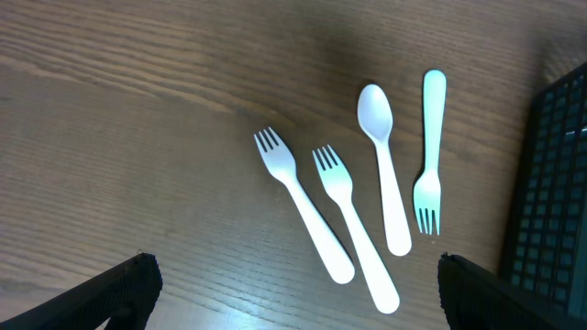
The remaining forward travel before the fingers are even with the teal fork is 7.6 inches.
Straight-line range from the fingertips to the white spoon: 8.2 inches.
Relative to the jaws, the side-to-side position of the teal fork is 5.1 inches to the right.
